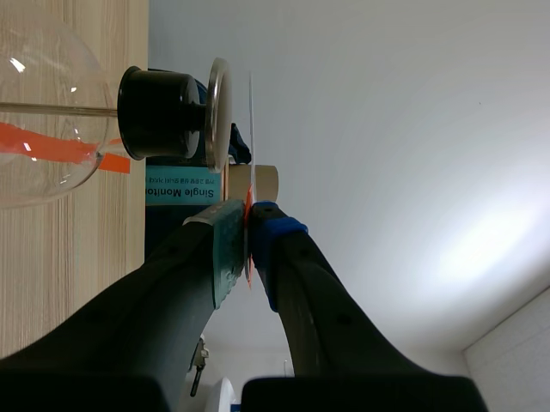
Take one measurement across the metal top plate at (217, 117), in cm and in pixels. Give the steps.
Real span ≈ 4.5 cm
Opposite edges: (216, 171), (220, 58)
Span in pixels = sqrt((220 - 216)^2 + (171 - 58)^2) = 113 px
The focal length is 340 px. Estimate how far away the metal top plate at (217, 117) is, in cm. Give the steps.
Depth = focal length * real span / span in pixels = 340 * 4.5 / 113 = 13.5 cm
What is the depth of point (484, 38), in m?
0.821
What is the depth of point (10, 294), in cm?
22.8
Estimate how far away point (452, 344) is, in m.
2.293
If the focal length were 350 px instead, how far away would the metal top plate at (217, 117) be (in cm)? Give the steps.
Depth = focal length * real span / span in pixels = 350 * 4.5 / 113 = 13.9 cm
